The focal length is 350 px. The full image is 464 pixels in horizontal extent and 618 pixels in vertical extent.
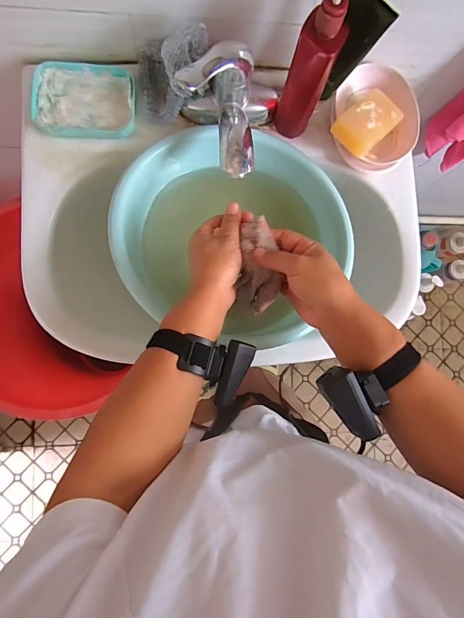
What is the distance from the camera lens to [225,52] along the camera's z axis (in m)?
0.43

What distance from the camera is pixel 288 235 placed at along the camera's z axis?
1.321 ft

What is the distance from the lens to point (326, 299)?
0.35 metres

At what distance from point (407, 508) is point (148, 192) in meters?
0.46

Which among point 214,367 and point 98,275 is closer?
point 214,367

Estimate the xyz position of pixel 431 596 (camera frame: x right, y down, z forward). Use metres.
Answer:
(0.102, 0.147, 0.178)

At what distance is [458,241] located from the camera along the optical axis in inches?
48.03

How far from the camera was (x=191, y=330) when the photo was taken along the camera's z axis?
1.123 feet

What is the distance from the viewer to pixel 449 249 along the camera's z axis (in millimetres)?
1243

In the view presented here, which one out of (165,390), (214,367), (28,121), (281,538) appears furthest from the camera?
(28,121)

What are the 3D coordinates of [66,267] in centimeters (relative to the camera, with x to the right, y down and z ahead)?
(-23.0, -5.8, 48.9)

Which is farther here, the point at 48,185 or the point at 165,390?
the point at 48,185

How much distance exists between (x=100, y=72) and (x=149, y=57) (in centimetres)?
7.5

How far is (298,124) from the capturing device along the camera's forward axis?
48.8cm

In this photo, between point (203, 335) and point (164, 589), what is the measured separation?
0.681ft

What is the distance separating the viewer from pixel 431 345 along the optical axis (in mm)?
1380

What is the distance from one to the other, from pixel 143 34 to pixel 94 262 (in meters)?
0.30

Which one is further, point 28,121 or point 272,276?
point 28,121

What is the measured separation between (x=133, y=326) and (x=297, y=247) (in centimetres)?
26.2

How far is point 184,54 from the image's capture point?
1.405ft

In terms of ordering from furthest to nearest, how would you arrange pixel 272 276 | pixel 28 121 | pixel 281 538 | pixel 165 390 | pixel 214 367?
1. pixel 28 121
2. pixel 272 276
3. pixel 214 367
4. pixel 165 390
5. pixel 281 538

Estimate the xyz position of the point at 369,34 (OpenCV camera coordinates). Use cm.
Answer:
(15.4, -30.7, 40.5)

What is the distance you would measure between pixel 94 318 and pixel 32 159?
22.9 cm
